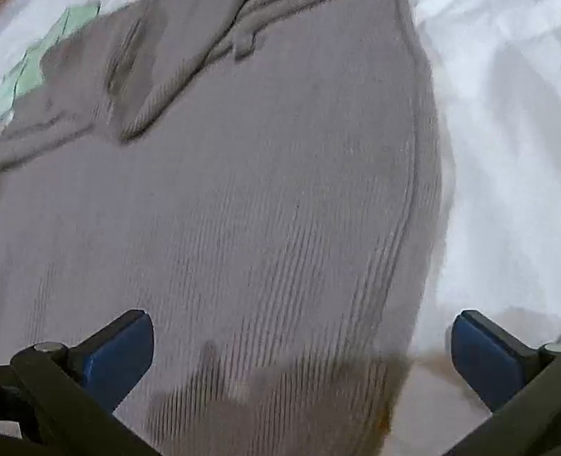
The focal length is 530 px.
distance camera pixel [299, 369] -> about 7.1 inches
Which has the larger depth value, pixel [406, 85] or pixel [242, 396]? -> pixel [406, 85]
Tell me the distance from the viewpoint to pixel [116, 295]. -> about 10.6 inches
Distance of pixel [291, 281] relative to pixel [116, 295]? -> about 4.5 inches
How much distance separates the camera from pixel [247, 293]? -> about 8.5 inches
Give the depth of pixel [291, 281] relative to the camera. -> about 8.0 inches
